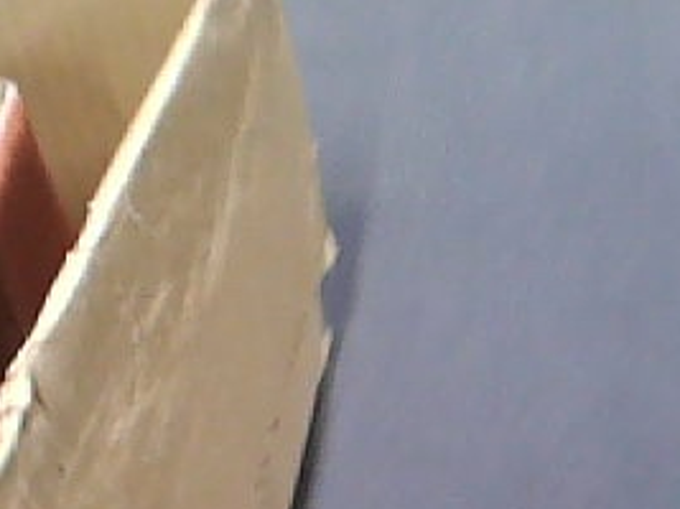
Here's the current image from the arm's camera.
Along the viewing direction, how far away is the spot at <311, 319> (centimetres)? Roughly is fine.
46

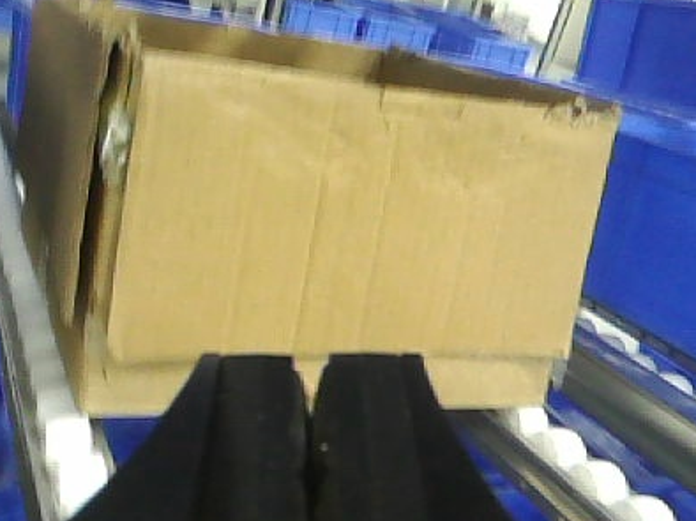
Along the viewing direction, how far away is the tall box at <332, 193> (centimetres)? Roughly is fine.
47

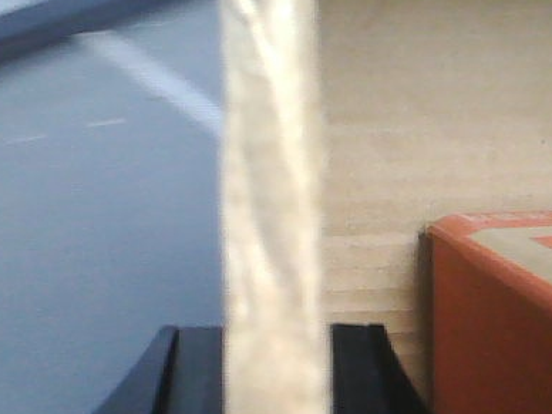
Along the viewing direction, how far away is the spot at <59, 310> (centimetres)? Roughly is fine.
58

